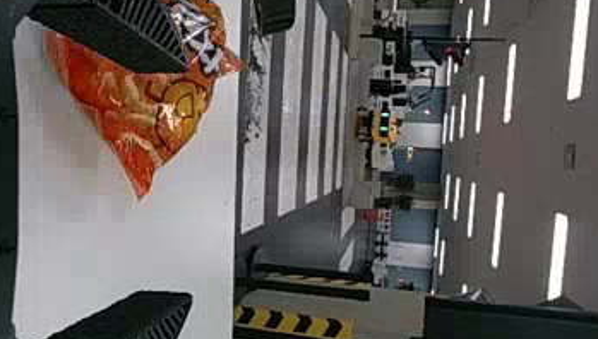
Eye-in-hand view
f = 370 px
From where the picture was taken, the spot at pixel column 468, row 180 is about 866 cm away.
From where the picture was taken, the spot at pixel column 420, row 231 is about 1207 cm away.
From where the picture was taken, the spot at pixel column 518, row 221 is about 490 cm away.
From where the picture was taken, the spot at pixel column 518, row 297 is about 463 cm away.
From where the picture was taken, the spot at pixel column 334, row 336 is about 220 cm away.
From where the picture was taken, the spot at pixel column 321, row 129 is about 464 cm away.
